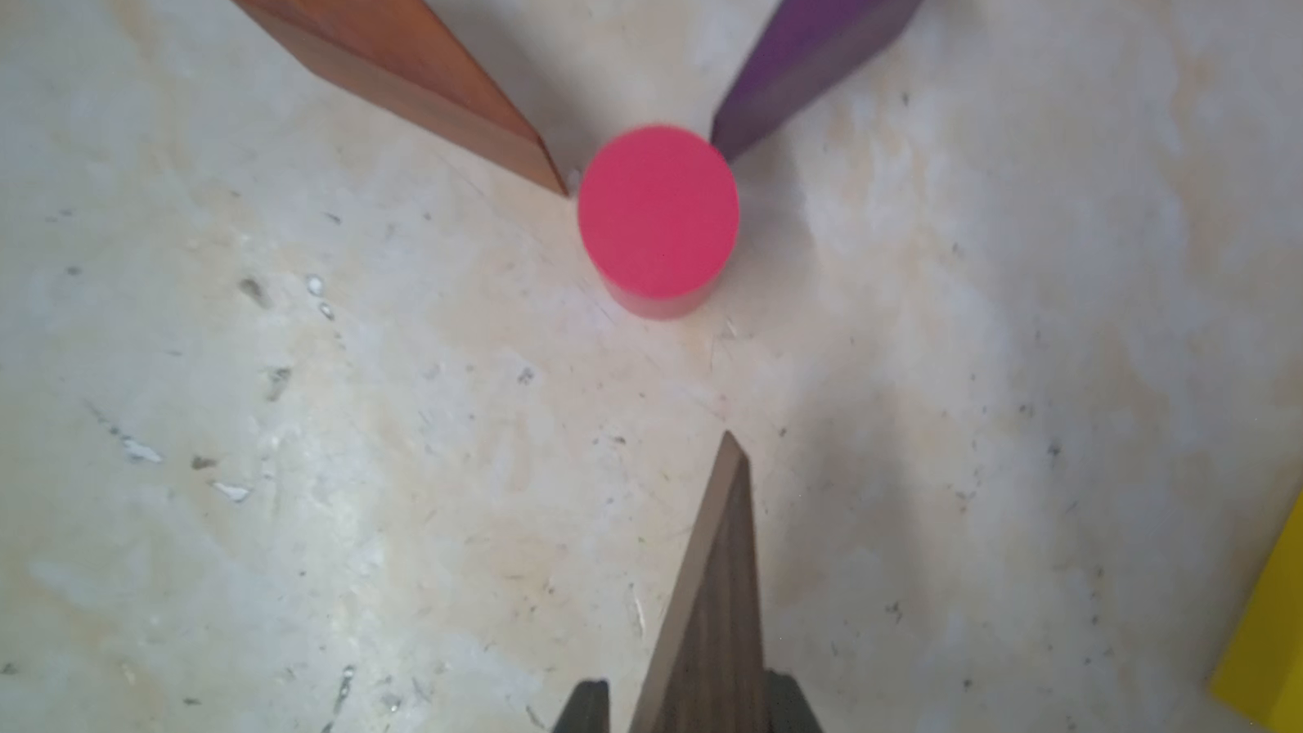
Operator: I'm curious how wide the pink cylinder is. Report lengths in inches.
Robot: Around 1.2 inches across.
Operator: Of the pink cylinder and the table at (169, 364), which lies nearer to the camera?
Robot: That would be the pink cylinder.
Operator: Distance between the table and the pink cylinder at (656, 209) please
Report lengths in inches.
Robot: I'd say 4.9 inches.
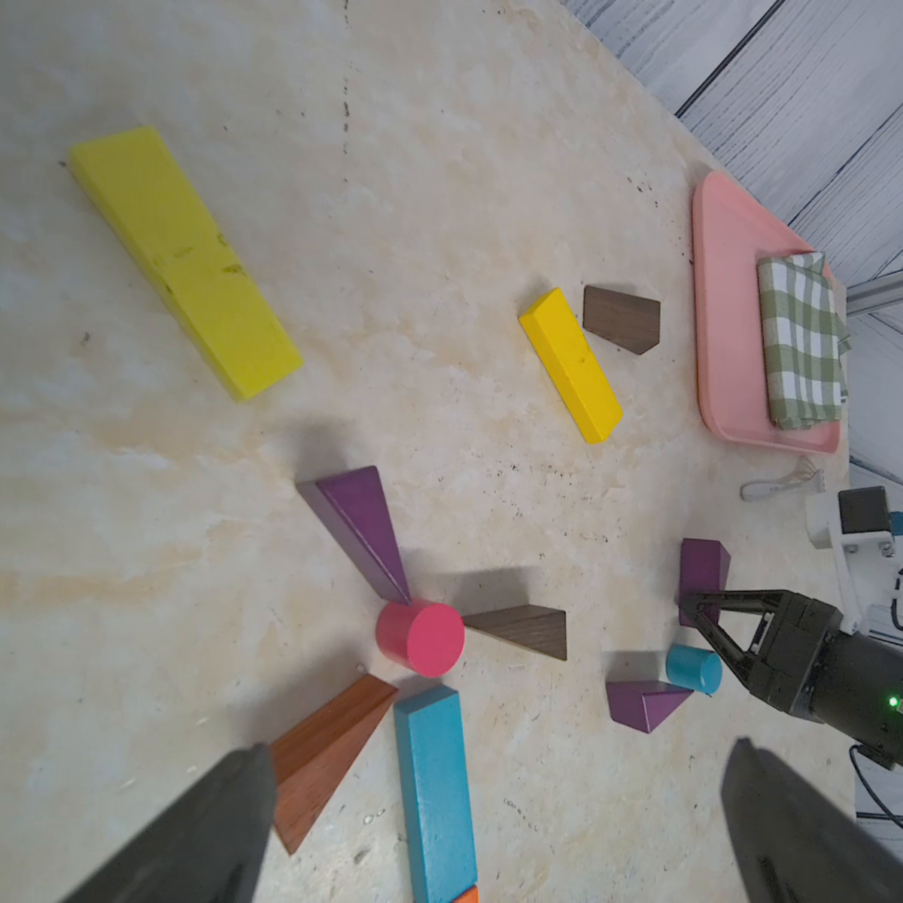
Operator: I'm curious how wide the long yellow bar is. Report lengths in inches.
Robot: Around 1.2 inches across.
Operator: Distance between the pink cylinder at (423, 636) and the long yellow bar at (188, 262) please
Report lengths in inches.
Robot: I'd say 6.4 inches.
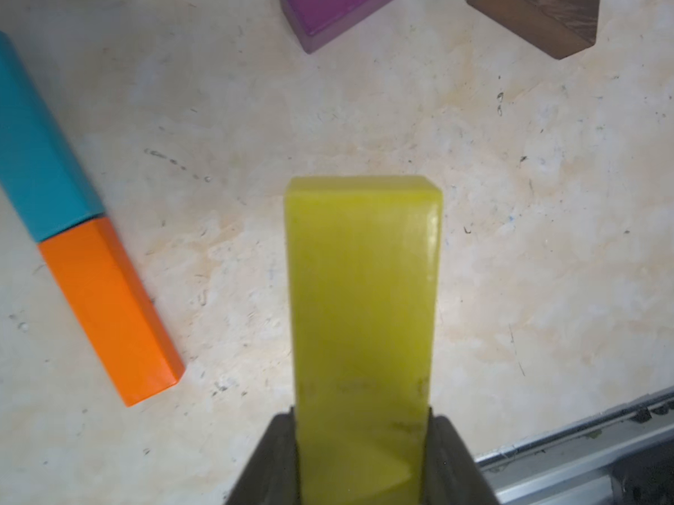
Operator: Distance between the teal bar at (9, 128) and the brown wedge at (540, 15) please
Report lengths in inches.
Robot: I'd say 10.2 inches.
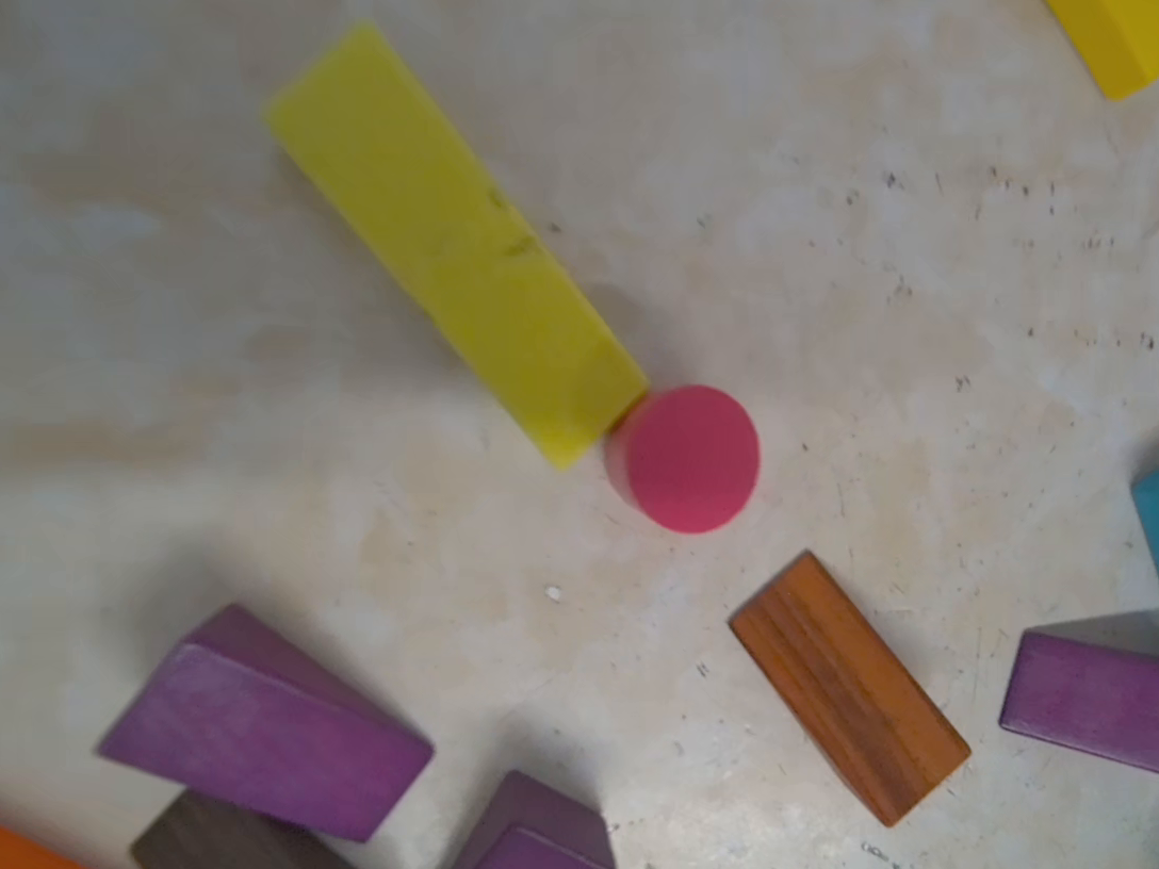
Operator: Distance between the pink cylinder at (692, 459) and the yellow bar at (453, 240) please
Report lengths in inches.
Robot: I'd say 2.5 inches.
